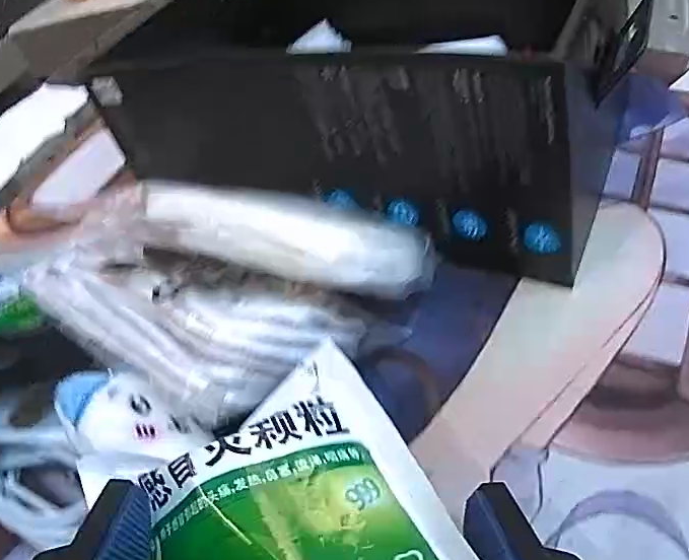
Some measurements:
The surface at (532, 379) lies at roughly 6 in from the camera.
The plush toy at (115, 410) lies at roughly 5 in from the camera.
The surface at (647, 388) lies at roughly 6 in from the camera.
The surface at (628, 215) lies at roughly 7 in from the camera.
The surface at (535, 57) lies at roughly 5 in from the camera.
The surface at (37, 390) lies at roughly 7 in from the camera.
